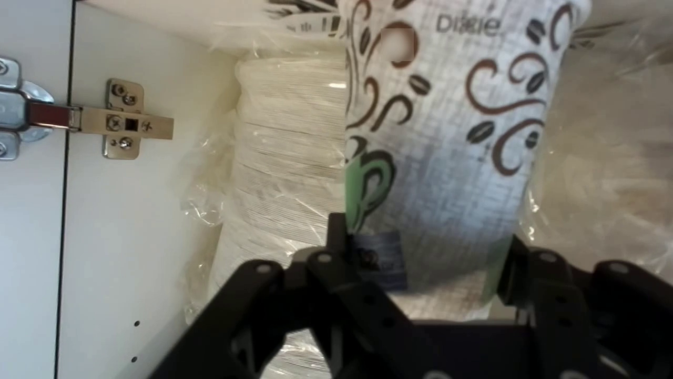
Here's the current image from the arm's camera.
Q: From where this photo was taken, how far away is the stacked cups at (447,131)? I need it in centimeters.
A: That's 11.2 centimeters.
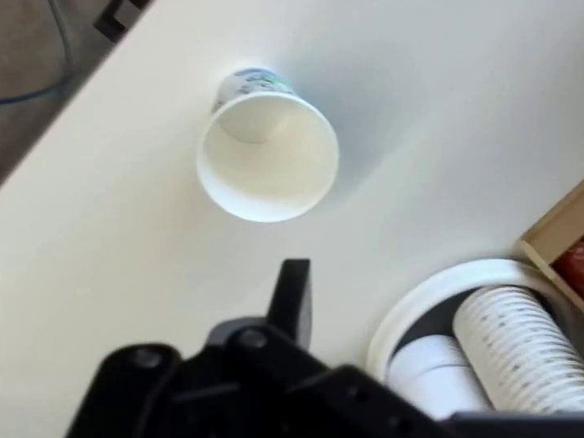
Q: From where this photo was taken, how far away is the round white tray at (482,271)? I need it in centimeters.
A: That's 55.6 centimeters.
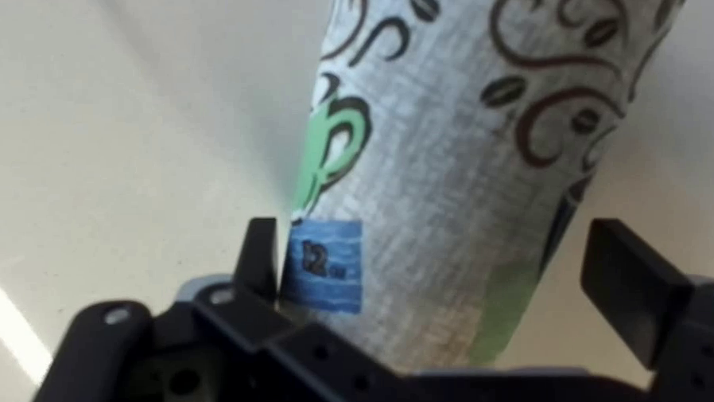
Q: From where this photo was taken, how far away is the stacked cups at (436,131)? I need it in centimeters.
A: That's 12.3 centimeters.
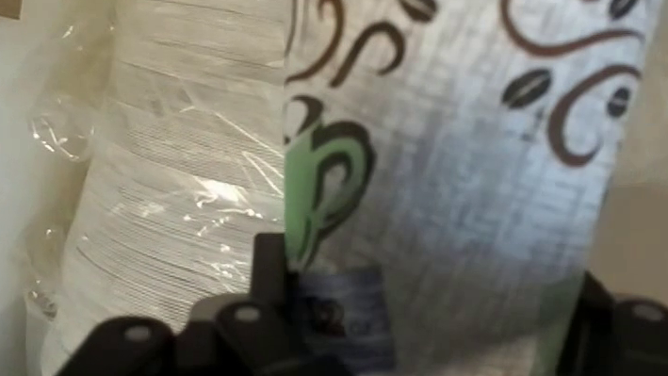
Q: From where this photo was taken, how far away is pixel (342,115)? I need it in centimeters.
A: That's 12.1 centimeters.
